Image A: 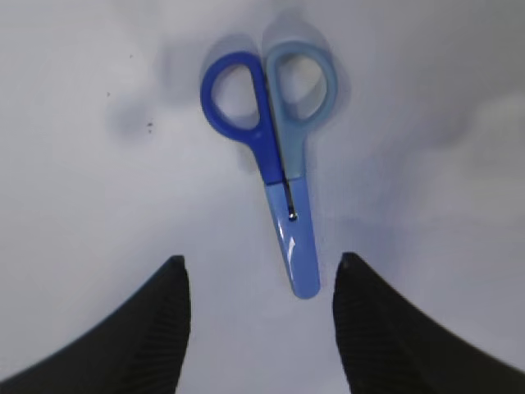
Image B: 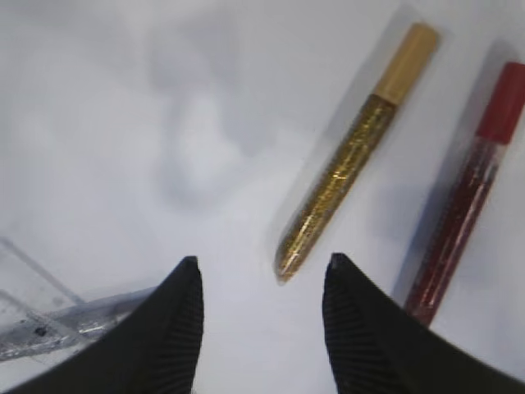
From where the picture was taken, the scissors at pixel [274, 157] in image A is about 166 millimetres away.
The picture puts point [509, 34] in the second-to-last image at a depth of 155 millimetres.
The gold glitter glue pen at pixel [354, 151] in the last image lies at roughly 173 millimetres from the camera.
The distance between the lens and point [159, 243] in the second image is 202 millimetres.
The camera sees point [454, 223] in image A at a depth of 192 millimetres.
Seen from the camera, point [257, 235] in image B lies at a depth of 198 millimetres.
